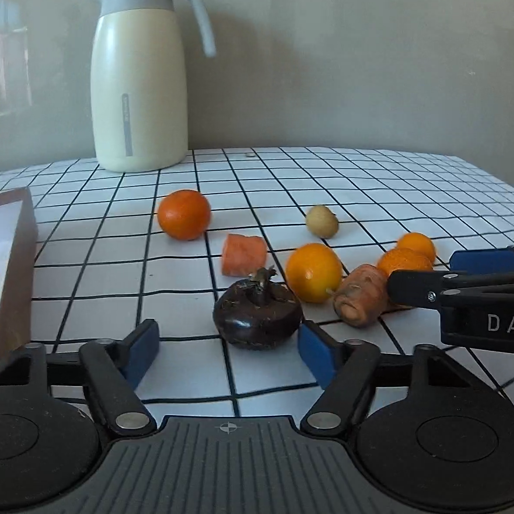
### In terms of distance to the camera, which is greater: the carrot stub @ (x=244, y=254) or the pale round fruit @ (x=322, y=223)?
The pale round fruit is deeper.

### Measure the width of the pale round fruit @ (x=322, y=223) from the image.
Close to 1.1 in.

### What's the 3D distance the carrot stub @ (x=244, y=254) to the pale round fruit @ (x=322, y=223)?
Just about 3.3 in.

